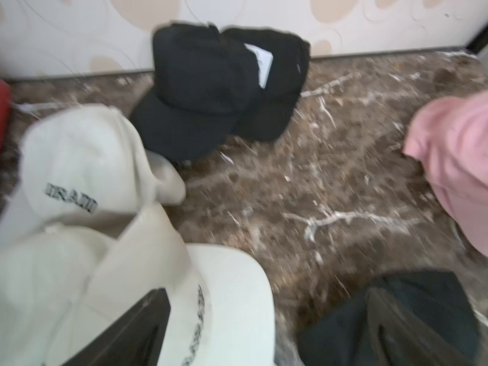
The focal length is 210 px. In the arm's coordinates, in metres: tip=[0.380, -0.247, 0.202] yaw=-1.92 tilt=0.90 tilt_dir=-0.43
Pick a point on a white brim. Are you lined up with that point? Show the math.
White brim: pixel (233, 275)
Going straight down, the gripper lands at: (251, 287)
Gap right in the image ~ -0.024 m
Gap up in the image ~ 0.014 m
Image right, in the arm's axes = (cos(yaw), sin(yaw)) = (cos(-1.92), sin(-1.92)) = (-0.342, -0.940)
Image up, in the arm's axes = (-sin(yaw), cos(yaw)) = (0.940, -0.342)
Move = gap right * image right + gap up * image up = -0.024 * (-0.342, -0.940) + 0.014 * (0.940, -0.342) = (0.021, 0.018) m
New position = tip + move = (0.380, -0.247) + (0.021, 0.018) = (0.401, -0.229) m
Distance to move = sqrt(0.021**2 + 0.018**2) = 0.028 m
Lined up (within 0.02 m)? 0.028 >= 0.02, so no
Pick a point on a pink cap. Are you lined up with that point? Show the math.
Pink cap: pixel (483, 141)
Going straight down, the gripper lands at: (251, 287)
Gap right in the image ~ 0.328 m
Gap up in the image ~ 0.177 m
Image right, in the arm's axes = (cos(yaw), sin(yaw)) = (cos(-1.92), sin(-1.92)) = (-0.342, -0.940)
Image up, in the arm's axes = (-sin(yaw), cos(yaw)) = (0.940, -0.342)
Move = gap right * image right + gap up * image up = 0.328 * (-0.342, -0.940) + 0.177 * (0.940, -0.342) = (0.054, -0.369) m
New position = tip + move = (0.380, -0.247) + (0.054, -0.369) = (0.434, -0.616) m
Distance to move = sqrt(0.054**2 + (-0.369)**2) = 0.373 m
Lined up (within 0.02 m)? 0.373 >= 0.02, so no
